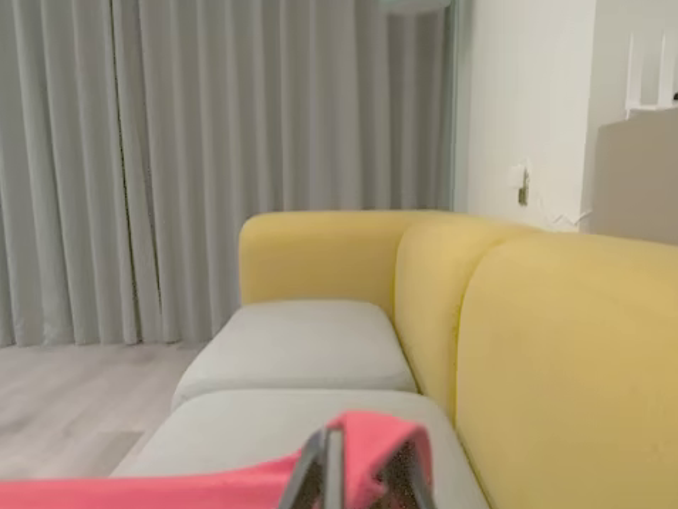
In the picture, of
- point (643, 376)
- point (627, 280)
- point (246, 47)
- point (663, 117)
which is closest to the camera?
point (643, 376)

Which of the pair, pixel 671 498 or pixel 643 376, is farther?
pixel 643 376

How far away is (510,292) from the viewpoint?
106.0cm

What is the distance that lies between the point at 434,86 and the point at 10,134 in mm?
1945

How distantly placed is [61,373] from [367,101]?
1.80 metres

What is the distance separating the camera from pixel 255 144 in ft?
11.11

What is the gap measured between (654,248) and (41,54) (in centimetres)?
311.9

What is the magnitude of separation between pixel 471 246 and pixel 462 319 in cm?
20.3

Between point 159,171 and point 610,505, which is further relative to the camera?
point 159,171

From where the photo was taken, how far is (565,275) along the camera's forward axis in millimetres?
897

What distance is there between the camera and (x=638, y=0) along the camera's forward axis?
5.067ft

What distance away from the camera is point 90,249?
340.4cm

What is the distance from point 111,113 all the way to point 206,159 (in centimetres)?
46.9

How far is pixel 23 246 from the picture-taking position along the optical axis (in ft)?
11.15

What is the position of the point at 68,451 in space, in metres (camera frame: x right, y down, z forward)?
(-0.788, 0.569, 1.979)

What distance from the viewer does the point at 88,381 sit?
2758 millimetres

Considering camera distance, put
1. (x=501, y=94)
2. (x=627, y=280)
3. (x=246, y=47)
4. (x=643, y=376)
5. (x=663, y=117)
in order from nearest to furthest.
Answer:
(x=643, y=376) → (x=627, y=280) → (x=663, y=117) → (x=501, y=94) → (x=246, y=47)

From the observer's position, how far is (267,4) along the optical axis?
3.35 meters

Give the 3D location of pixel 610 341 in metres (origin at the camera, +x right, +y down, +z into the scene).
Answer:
(0.258, 0.083, 0.658)

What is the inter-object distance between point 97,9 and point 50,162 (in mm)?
702

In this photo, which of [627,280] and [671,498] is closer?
[671,498]

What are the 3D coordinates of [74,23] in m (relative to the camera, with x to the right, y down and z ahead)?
(-1.167, -1.000, 3.348)

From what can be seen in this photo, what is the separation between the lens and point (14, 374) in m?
2.86
